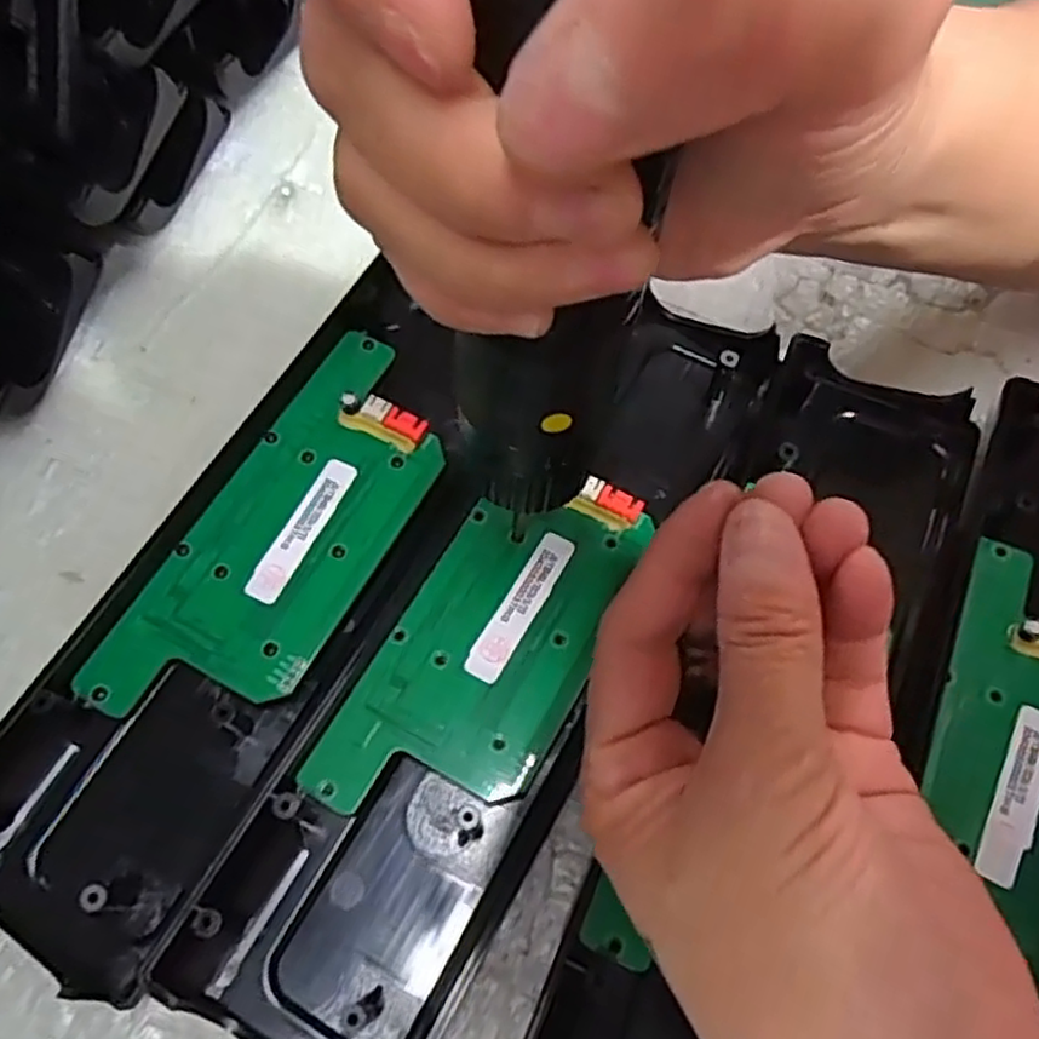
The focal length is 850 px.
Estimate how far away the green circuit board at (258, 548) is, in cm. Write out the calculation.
Edges: (392, 349), (104, 715)
True size ~ 14.2 cm
Apparent size = sqrt((392 - 104)**2 + (715 - 349)**2) = 466 px
Depth = focal length * true size / apparent size = 850 * 14.2 / 466 = 25.9 cm
